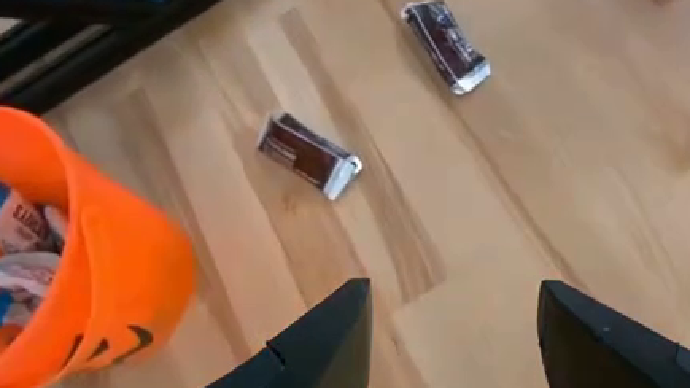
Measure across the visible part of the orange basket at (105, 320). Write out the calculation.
Actual size: about 12.0 cm
Edge pixels: (54, 131), (54, 380)
Apparent size = 380 - 131 = 249 px
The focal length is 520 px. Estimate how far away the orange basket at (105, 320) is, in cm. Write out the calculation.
Distance = focal length * actual size / apparent size = 520 * 12.0 / 249 = 25.1 cm
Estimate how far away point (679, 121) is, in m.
0.301
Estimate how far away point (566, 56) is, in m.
0.328
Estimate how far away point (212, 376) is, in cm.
32.0
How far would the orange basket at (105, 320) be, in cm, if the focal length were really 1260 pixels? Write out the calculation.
Distance = focal length * actual size / apparent size = 1260 * 12.0 / 249 = 60.7 cm
